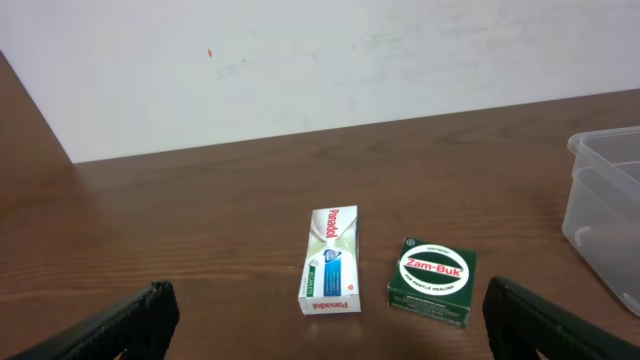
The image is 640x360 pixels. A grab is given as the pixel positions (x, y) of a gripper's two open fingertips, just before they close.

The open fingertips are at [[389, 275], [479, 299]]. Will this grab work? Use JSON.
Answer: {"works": true}

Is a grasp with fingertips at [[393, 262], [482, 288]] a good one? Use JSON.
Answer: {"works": true}

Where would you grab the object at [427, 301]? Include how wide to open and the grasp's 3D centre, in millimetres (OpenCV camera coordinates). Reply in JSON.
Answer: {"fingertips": [[386, 270], [486, 294]], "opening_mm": 84, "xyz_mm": [97, 88, 282]}

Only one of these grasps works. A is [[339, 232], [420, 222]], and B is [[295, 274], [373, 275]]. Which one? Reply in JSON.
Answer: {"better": "B", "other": "finger_hits_object"}

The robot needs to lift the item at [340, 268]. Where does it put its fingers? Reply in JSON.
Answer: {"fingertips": [[300, 263], [369, 260]]}

